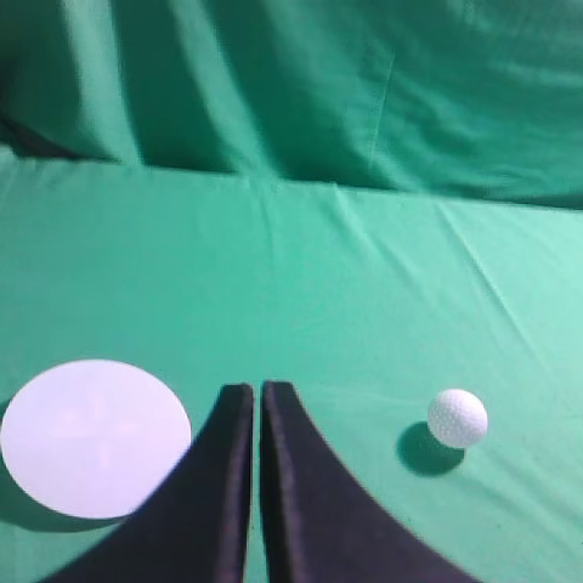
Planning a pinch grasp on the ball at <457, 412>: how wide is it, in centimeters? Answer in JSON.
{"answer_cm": 3.9}
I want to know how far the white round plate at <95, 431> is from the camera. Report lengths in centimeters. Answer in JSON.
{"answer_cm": 39.0}
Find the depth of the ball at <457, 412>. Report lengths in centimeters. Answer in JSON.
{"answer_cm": 41.3}
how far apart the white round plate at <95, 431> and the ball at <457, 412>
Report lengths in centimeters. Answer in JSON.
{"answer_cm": 24.4}
